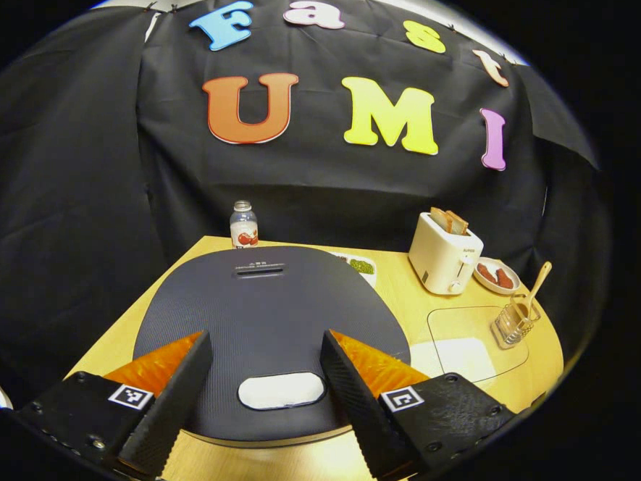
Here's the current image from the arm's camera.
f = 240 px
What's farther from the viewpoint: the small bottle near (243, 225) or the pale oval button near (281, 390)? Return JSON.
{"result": "small bottle"}
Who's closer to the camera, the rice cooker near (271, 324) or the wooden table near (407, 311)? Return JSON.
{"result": "rice cooker"}
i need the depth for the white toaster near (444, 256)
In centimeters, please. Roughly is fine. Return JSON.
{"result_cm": 47}
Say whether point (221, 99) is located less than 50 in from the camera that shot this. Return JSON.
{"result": true}
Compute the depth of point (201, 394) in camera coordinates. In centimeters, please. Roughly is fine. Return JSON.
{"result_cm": 9}
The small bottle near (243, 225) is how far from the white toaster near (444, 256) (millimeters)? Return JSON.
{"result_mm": 450}
